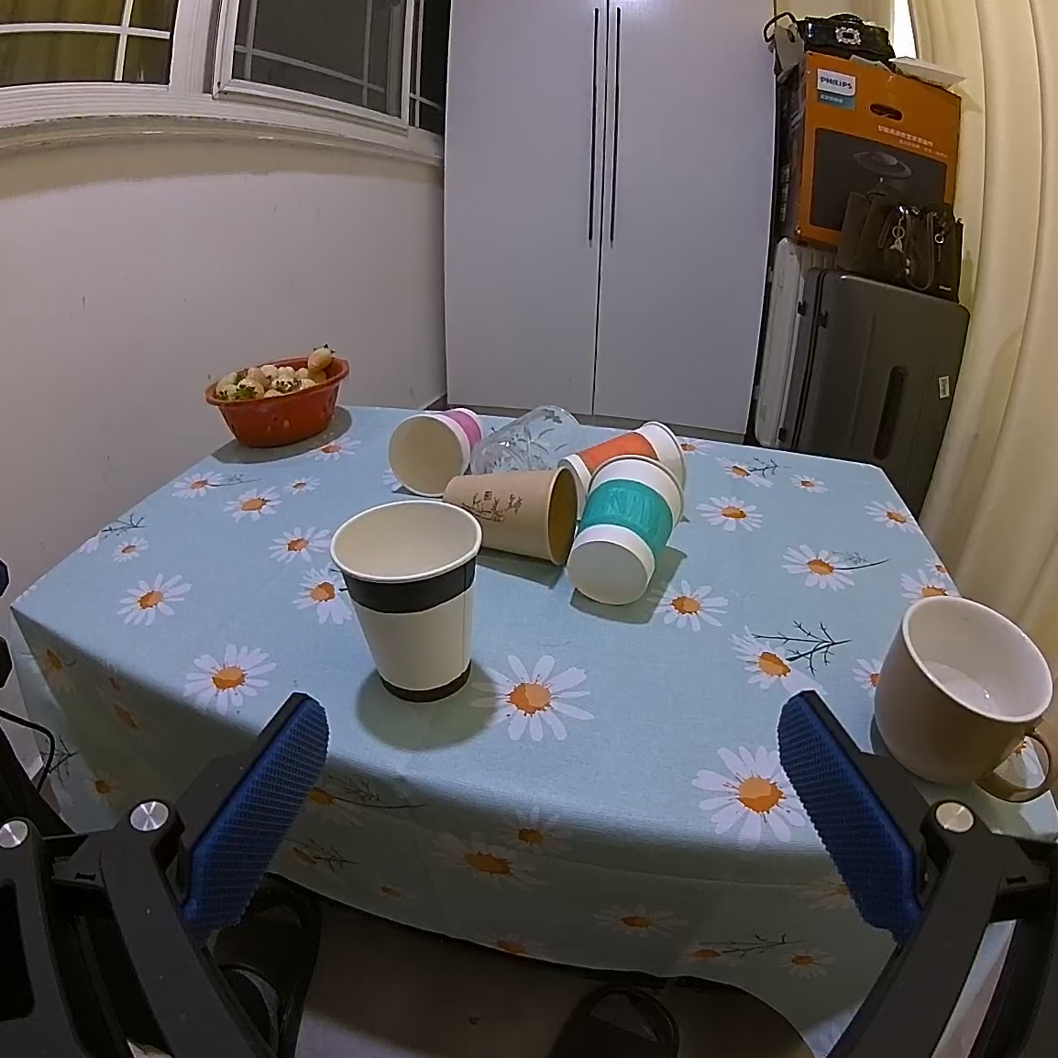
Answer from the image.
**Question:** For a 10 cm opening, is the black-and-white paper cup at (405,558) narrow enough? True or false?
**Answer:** true

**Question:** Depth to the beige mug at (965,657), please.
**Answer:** approximately 27.0 cm

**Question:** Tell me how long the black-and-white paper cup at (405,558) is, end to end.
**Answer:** approximately 10.5 cm

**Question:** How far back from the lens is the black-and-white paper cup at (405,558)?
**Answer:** approximately 29.3 cm

